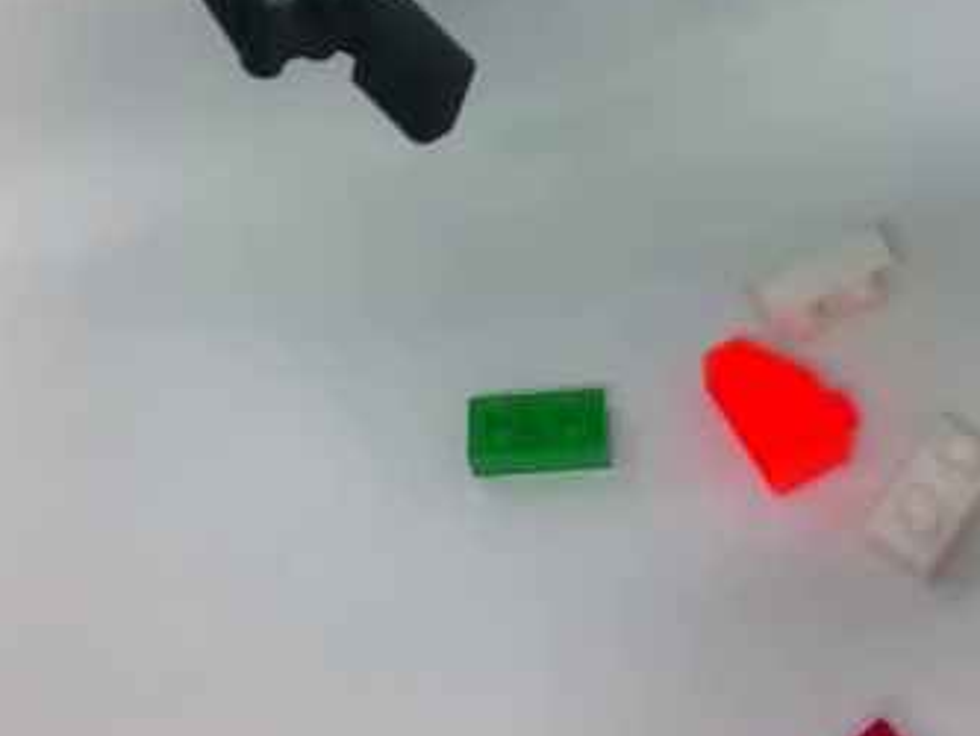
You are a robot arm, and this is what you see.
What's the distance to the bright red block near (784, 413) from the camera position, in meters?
Approximately 0.386 meters.
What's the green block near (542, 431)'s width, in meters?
0.018 meters
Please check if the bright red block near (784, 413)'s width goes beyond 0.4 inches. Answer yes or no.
Yes
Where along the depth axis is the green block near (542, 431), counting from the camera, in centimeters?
About 39.5 centimeters.
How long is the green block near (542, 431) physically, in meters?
Approximately 0.031 meters.
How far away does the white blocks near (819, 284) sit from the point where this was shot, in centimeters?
40.6 centimeters from the camera.
